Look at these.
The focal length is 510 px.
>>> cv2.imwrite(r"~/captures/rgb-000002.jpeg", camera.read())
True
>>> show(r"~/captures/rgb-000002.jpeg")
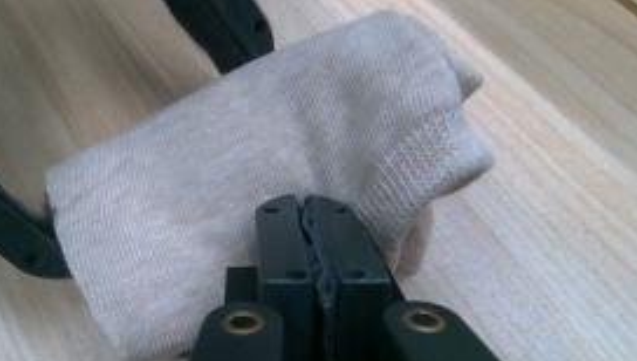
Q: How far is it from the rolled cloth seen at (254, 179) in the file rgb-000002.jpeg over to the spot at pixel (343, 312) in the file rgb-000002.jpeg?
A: About 3.6 cm.
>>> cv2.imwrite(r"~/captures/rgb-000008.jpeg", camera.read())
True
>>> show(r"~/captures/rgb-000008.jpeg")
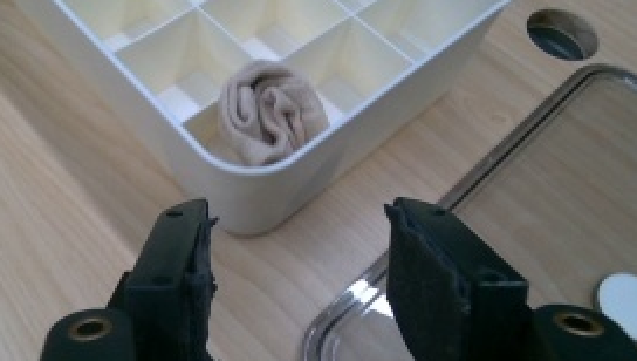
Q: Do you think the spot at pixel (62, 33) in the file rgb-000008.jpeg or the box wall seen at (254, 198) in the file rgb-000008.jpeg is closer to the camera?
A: The box wall seen at (254, 198) in the file rgb-000008.jpeg.
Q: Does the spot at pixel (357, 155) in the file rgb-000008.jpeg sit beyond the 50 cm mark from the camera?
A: No.
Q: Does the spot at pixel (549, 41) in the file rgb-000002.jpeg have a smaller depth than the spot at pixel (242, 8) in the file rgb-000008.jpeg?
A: Yes.
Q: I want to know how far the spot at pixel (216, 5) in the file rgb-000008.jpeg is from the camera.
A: About 28.6 cm.
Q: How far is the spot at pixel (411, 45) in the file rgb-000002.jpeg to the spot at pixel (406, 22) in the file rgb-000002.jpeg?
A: About 0.5 cm.
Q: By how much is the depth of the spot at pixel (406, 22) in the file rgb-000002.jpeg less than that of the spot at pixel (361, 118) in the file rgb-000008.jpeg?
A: 13.6 cm.
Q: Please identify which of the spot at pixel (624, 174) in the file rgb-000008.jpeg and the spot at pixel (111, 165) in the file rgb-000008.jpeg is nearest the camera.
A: The spot at pixel (111, 165) in the file rgb-000008.jpeg.
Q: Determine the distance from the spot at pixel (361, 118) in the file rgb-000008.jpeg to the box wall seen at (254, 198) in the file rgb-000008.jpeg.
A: About 5.9 cm.
